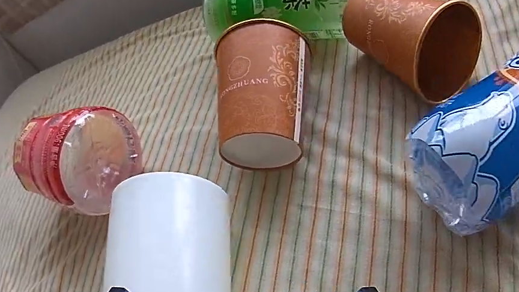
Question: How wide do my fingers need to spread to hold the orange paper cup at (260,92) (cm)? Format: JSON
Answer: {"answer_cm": 5.2}

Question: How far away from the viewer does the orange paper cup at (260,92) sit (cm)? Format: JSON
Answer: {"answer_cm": 20.8}

